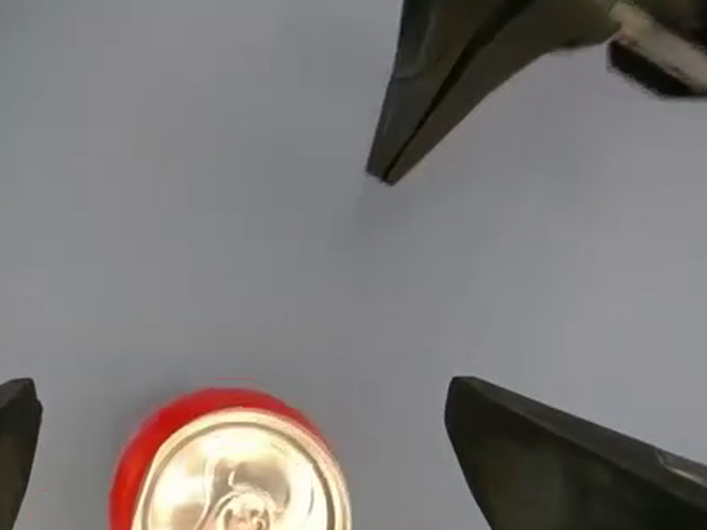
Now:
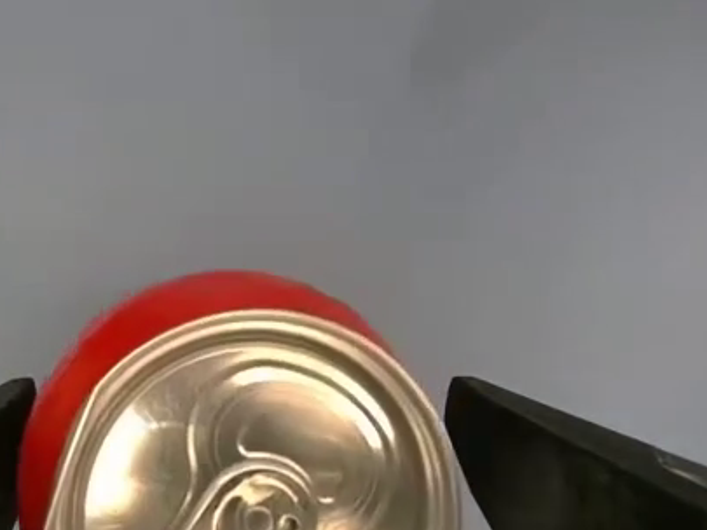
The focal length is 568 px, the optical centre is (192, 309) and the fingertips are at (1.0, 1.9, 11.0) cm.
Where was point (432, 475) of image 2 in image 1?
[337, 504]
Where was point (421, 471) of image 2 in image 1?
[331, 502]
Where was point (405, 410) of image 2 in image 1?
[323, 469]
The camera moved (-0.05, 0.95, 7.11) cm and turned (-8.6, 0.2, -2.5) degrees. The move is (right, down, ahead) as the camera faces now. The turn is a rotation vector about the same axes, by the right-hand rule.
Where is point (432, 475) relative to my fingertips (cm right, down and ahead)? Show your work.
Match in image 1: (337, 504)
Lens distortion: small
Without the rotation = (337, 504) rotated by (8.6, -0.2, 2.5) degrees = (323, 418)
Shift in x = 323 - 432 = -109 px
Pixels from centre = 323 - 192 = 131 px
Depth = (focal length × move right - pixels from centre × move ahead) / shift = (568 × (-0.05) - 131 × 7.11) / (-109) = (-28.4 - 931.41) / (-109) = -959.81 / (-109) = 8.8 cm
Right of the camera = (x - centre x) × depth / focal length = (432 - 192) × 8.8 / 568 = 3.7 cm
Down from the camera = (y - centre y) × depth / focal length = (475 - 309) × 8.8 / 568 = 2.6 cm
Offset = (right, down, depth) - fingertips = (3.7, 2.6, 8.8) - (1.0, 1.9, 11.0) = (2.7, 0.7, -2.2) cm
Between the fingers? maybe
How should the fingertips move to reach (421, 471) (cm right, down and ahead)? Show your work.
Match in image 1: (331, 502)
Lens distortion: small
Without the rotation = (331, 502) rotated by (8.6, -0.2, 2.5) degrees = (317, 416)
Shift in x = 317 - 421 = -104 px
Pixels from centre = 317 - 192 = 125 px
Depth = (focal length × move right - pixels from centre × move ahead) / shift = (568 × (-0.05) - 125 × 7.11) / (-104) = (-28.4 - 888.75) / (-104) = -917.15 / (-104) = 8.8 cm
Right of the camera = (x - centre x) × depth / focal length = (421 - 192) × 8.8 / 568 = 3.5 cm
Down from the camera = (y - centre y) × depth / focal length = (471 - 309) × 8.8 / 568 = 2.5 cm
Offset = (right, down, depth) - fingertips = (3.5, 2.5, 8.8) - (1.0, 1.9, 11.0) = (2.5, 0.6, -2.2) cm
Between the fingers? maybe
